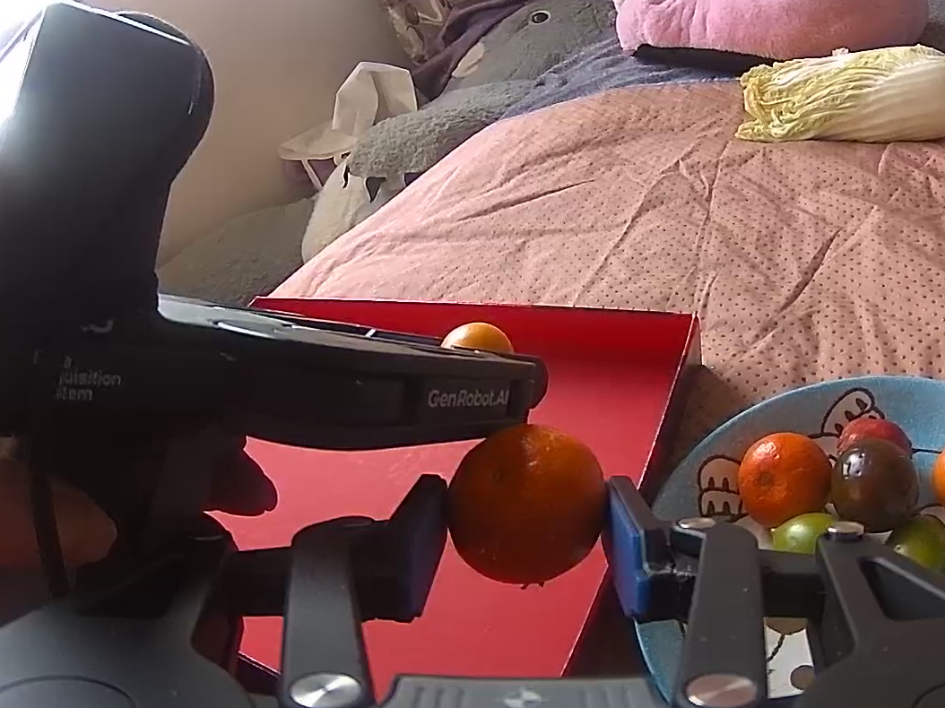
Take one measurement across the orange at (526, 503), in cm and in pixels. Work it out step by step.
True span ≈ 3.1 cm
Endpoints: (526, 424), (526, 583)
Span in pixels = 583 − 424 = 159 px
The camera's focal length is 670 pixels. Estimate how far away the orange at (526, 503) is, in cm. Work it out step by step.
Distance from the camera = focal length × true span ÷ span in pixels = 670 × 3.1 ÷ 159 = 13.1 cm
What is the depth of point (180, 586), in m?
0.07
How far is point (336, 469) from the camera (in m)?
0.37
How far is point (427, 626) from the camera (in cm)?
27.3
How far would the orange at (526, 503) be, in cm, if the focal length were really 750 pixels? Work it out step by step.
Distance from the camera = focal length × true span ÷ span in pixels = 750 × 3.1 ÷ 159 = 14.6 cm
